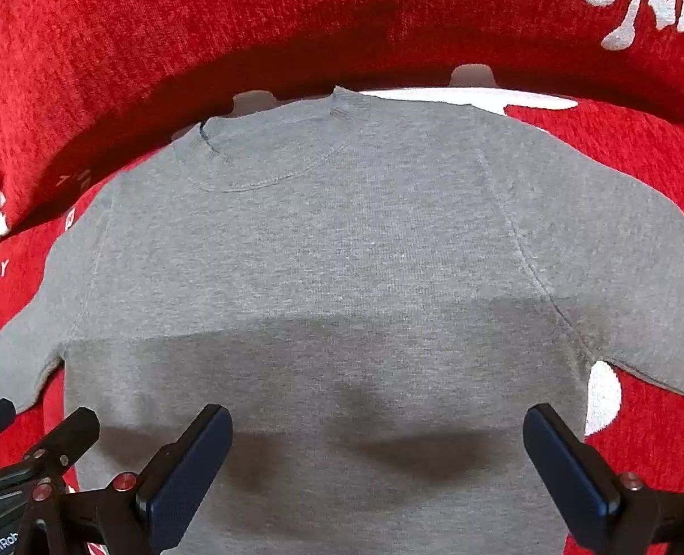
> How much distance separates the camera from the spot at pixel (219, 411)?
approximately 0.107 meters
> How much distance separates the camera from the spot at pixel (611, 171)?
approximately 0.191 meters
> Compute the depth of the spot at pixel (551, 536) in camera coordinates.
approximately 0.137 meters
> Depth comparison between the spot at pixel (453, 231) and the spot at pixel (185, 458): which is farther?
the spot at pixel (453, 231)
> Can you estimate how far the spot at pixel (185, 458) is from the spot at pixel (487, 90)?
approximately 0.308 meters
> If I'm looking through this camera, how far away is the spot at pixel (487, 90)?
approximately 0.241 meters
